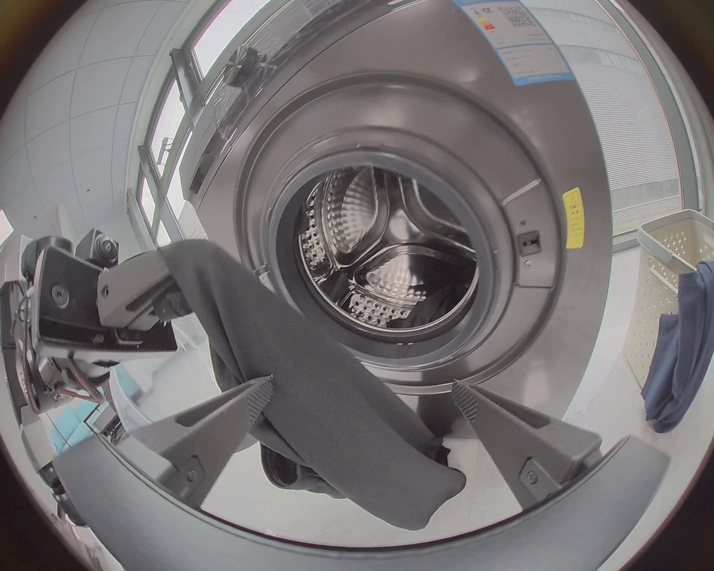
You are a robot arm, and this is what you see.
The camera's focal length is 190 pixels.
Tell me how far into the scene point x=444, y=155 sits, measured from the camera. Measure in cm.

14.1 cm

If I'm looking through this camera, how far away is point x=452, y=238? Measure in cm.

43.2 cm

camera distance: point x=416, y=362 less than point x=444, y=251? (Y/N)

Y

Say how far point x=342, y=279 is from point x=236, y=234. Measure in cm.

34.4 cm

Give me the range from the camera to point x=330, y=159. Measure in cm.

17.5 cm

